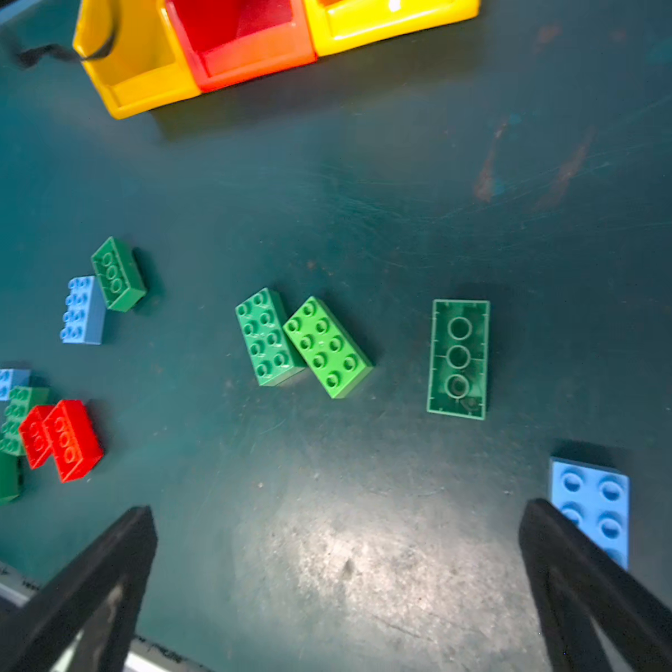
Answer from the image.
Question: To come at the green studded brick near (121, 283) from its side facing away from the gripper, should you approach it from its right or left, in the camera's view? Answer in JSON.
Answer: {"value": "left"}

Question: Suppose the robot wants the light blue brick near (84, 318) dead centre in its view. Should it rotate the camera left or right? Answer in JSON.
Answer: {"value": "left"}

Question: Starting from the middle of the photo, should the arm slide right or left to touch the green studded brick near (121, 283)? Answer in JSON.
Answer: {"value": "left"}

